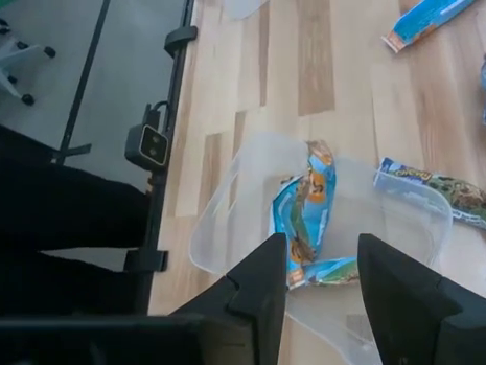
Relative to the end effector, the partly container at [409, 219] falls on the right.
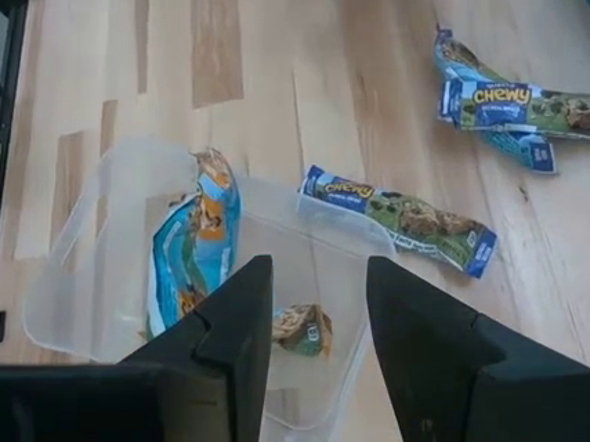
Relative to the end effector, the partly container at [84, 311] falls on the left.
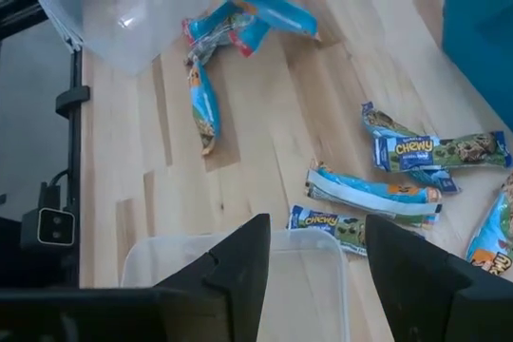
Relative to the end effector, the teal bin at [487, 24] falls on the right.
